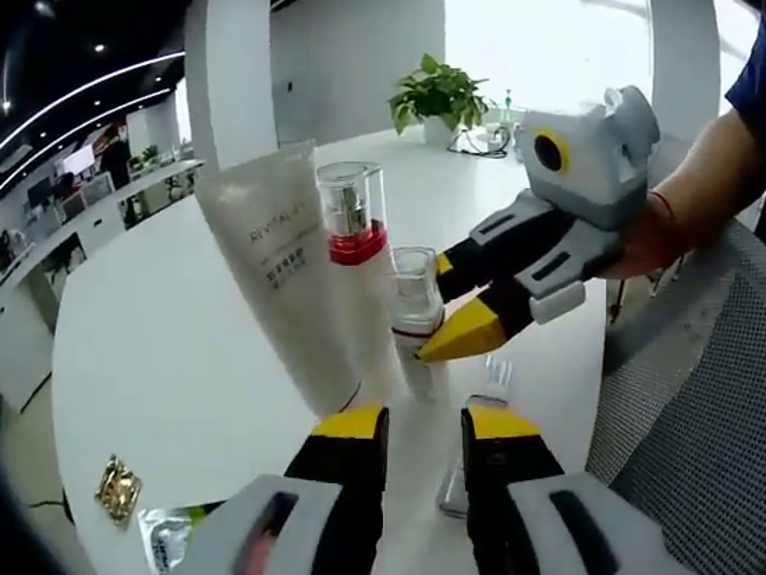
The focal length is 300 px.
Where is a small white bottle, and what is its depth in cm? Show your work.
Pixel: (415, 304)
Endpoints: (392, 325), (440, 323)
Span in the image = √((440 - 392)² + (325 - 323)²) = 48 px
Physical span ≈ 2.6 cm
Distance from the camera = focal length · physical span / span in the image = 300 · 2.6 / 48 = 16.2 cm
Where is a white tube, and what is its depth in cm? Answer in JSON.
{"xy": [261, 209], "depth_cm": 10.0}
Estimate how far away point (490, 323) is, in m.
0.146
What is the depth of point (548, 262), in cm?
15.4
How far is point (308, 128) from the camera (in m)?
2.913
